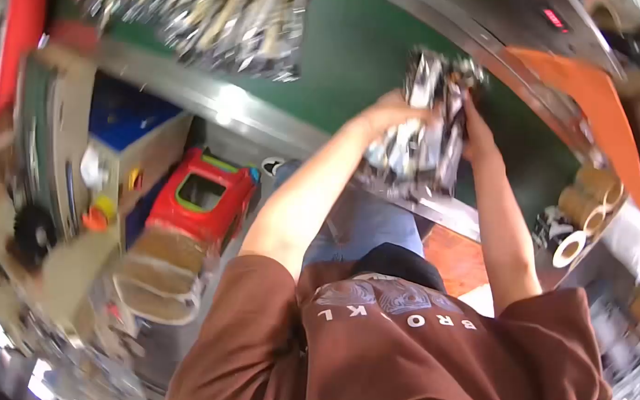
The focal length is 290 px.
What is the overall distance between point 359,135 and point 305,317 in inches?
9.90

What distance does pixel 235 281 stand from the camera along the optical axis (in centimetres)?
25.3

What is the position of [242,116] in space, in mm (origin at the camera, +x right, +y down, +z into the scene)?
(-168, -173, 571)

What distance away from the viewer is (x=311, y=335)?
0.215 metres

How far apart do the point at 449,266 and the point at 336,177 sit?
22.08 inches

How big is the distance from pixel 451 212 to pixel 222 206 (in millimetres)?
833

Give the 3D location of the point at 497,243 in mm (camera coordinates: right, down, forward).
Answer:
(261, 68, 360)

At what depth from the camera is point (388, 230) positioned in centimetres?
63.1

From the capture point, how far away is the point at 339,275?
48.9 centimetres

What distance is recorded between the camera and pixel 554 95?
47.0 centimetres

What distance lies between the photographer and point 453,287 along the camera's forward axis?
813 mm

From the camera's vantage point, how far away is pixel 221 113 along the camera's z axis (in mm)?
566

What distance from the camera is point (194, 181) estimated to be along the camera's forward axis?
4.653 feet

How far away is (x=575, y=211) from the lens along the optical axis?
0.551m

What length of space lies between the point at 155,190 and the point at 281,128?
27.26 inches

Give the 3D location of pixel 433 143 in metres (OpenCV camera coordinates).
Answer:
(0.174, -0.088, 0.412)
